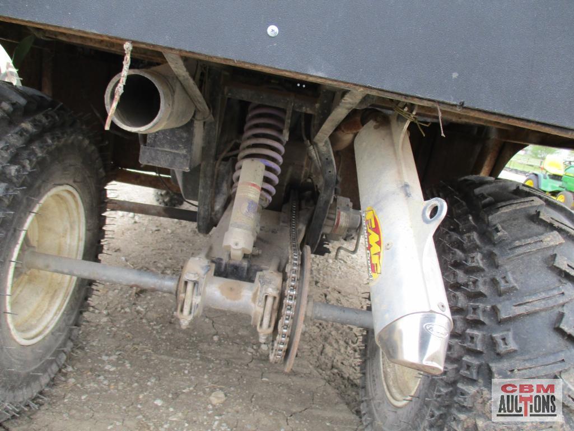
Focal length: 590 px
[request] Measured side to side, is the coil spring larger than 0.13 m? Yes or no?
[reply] No.
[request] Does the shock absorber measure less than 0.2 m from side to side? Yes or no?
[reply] Yes.
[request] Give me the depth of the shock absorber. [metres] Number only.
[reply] 1.144
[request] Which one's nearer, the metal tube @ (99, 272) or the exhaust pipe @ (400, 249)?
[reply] exhaust pipe
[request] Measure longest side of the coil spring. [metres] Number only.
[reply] 0.199
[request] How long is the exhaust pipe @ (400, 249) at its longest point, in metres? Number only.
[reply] 0.377
